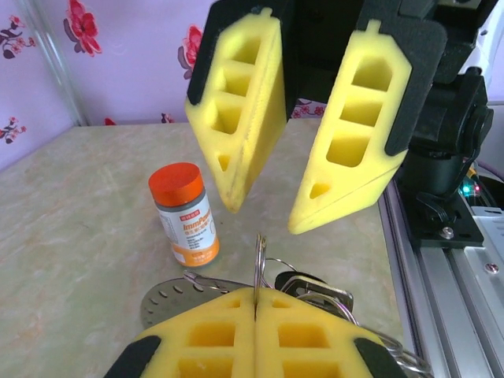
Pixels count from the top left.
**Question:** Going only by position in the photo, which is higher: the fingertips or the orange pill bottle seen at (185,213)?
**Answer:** The orange pill bottle seen at (185,213)

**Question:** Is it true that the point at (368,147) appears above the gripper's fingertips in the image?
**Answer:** Yes

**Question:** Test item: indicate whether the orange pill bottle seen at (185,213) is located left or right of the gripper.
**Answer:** Left

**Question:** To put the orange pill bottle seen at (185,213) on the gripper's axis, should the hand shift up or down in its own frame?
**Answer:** Down

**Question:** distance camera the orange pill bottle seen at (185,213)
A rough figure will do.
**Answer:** About 298 millimetres

